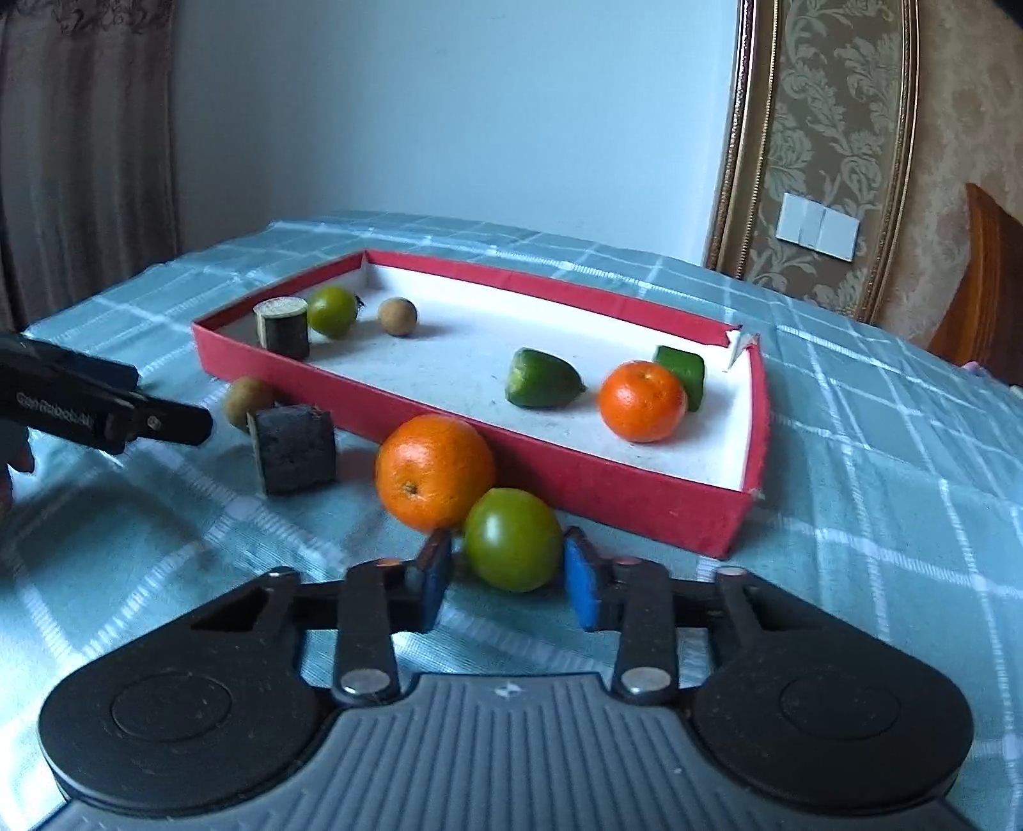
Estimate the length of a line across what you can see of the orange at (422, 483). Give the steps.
Actual size: about 4.2 cm
Edge pixels: (396, 518), (469, 424)
Apparent size = sqrt((469 - 396)^2 + (518 - 424)^2) = 119 px
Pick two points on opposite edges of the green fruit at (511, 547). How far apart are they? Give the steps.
Actual size: about 3.3 cm
Edge pixels: (509, 592), (515, 489)
Apparent size = sqrt((515 - 509)^2 + (592 - 489)^2) = 103 px
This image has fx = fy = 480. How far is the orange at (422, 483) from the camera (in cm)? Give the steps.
Distance = focal length * actual size / apparent size = 480 * 4.2 / 119 = 16.9 cm
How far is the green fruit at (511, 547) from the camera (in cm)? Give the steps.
Distance = focal length * actual size / apparent size = 480 * 3.3 / 103 = 15.4 cm
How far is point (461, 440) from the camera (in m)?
0.16
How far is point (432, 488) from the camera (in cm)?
15.6
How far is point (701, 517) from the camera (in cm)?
16.6
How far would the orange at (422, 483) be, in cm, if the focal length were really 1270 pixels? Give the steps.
Distance = focal length * actual size / apparent size = 1270 * 4.2 / 119 = 44.8 cm
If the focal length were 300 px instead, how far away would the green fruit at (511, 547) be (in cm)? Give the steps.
Distance = focal length * actual size / apparent size = 300 * 3.3 / 103 = 9.6 cm
